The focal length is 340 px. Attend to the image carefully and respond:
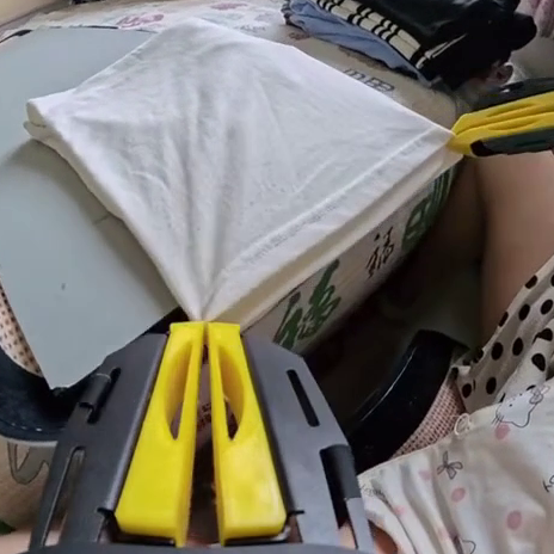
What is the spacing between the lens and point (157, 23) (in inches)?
32.32

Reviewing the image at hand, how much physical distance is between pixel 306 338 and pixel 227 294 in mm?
255

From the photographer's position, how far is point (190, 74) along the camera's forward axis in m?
0.38

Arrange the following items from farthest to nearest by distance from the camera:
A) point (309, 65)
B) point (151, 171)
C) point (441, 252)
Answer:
point (441, 252) > point (309, 65) > point (151, 171)

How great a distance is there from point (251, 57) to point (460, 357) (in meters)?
0.54

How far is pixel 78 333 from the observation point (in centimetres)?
21.6

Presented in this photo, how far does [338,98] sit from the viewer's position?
1.158 ft

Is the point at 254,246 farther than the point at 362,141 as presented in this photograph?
No

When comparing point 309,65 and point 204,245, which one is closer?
point 204,245

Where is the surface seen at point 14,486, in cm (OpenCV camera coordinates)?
(-25.4, 20.8, 22.1)

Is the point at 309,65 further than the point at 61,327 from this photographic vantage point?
Yes

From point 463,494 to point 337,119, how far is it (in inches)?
14.12

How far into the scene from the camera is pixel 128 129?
32.6 centimetres

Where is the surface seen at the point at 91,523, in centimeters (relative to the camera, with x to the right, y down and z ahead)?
(-3.5, 4.9, 4.7)

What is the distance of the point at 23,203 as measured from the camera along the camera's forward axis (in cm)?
29.9

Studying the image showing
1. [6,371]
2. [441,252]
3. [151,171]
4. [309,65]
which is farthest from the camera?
[441,252]

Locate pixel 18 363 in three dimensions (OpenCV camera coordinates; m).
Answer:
(-0.201, 0.065, 0.205)

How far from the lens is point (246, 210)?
26.6 cm

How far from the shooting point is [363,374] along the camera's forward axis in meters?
0.83

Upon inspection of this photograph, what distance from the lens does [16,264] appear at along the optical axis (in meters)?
0.25

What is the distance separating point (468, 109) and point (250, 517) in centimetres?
76.3

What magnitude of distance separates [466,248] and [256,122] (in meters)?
0.58

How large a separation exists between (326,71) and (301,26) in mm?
493
